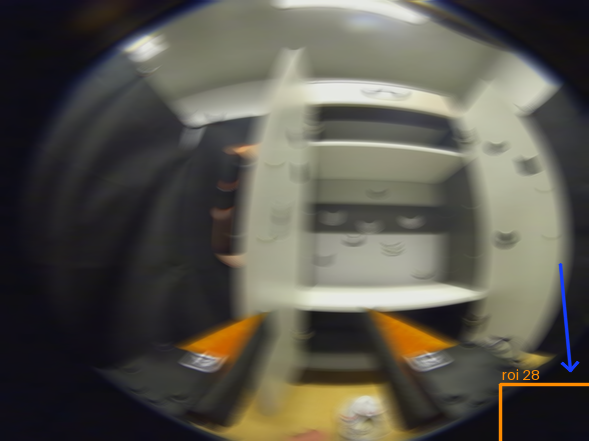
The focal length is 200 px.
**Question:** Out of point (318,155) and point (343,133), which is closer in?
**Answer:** point (318,155)

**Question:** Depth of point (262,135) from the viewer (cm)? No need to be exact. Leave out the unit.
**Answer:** 20

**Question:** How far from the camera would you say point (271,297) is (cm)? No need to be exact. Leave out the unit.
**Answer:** 22

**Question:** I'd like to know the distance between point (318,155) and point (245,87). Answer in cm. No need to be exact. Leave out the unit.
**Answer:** 199

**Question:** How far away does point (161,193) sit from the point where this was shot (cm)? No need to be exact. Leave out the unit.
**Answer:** 81

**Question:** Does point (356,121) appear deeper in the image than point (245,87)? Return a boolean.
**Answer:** false

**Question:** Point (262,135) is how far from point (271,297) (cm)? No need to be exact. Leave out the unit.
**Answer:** 21

